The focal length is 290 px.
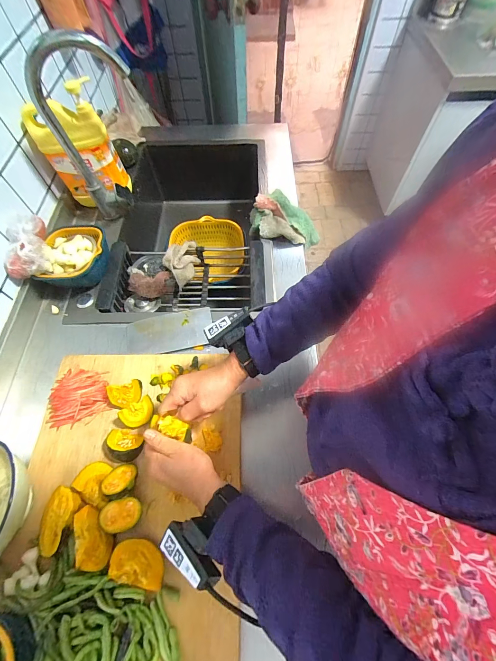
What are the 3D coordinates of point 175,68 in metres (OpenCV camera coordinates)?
(-0.403, -1.458, 1.609)

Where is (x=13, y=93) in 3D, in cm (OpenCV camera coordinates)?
(-49.5, -50.1, 60.8)

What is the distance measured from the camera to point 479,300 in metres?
0.157

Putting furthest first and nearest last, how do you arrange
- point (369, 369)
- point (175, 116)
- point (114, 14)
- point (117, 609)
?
point (175, 116) → point (114, 14) → point (117, 609) → point (369, 369)

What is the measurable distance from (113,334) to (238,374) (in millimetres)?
351

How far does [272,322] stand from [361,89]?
2188 mm

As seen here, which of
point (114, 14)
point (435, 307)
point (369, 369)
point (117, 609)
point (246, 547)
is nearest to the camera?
point (435, 307)

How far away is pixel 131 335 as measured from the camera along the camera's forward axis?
0.602 meters

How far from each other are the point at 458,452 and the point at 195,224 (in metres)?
0.903

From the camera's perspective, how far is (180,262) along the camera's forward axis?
69.0cm

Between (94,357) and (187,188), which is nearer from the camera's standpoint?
(94,357)

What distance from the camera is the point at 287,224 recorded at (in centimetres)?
70.3

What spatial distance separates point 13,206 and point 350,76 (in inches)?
82.08

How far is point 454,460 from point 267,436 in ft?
1.487

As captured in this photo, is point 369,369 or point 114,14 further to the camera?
point 114,14

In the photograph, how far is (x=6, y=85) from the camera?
592mm

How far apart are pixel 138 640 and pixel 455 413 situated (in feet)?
1.527

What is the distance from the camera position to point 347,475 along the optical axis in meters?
0.195

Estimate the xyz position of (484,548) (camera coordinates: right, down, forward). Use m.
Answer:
(0.101, 0.093, 0.123)

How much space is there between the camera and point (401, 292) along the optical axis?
21.6cm

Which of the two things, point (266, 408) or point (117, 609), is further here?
point (266, 408)

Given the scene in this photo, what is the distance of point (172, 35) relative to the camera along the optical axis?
1.501m

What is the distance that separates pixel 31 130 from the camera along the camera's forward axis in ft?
2.014
